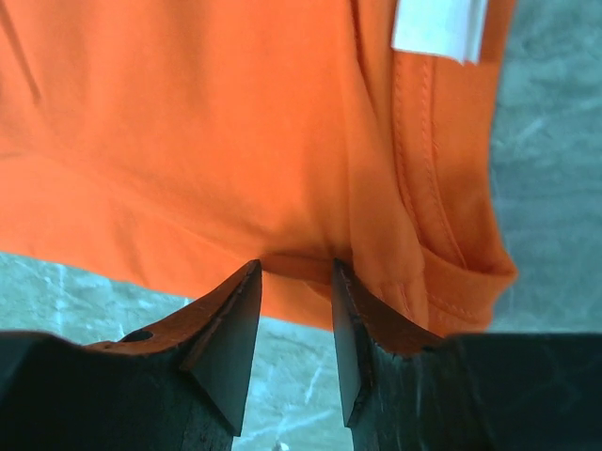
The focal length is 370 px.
Q1. What's the camera depth reading for the surface at (66, 58)? In centimeters, please.
A1. 13.9 cm

Q2. What's the camera depth reading for the surface at (12, 222)? In centimeters, please.
A2. 19.1 cm

Q3. What's the camera depth reading for the surface at (221, 397)? In centimeters, please.
A3. 8.8 cm

Q4. What's the camera depth reading for the surface at (475, 17)? In centimeters, please.
A4. 9.8 cm

Q5. What's the camera depth reading for the surface at (83, 241)? In centimeters, please.
A5. 18.5 cm

Q6. What's the camera depth reading for the surface at (118, 95)? In centimeters, please.
A6. 14.0 cm

